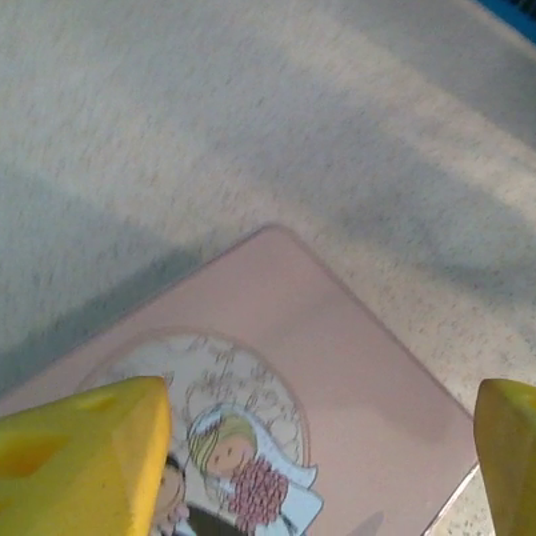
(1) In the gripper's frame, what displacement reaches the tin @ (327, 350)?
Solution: Right 0.4 centimeters; down 12.0 centimeters; forward 15.0 centimeters.
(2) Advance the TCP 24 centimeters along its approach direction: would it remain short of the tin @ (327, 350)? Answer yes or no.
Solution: No.
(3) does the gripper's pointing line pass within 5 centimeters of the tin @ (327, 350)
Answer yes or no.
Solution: No.
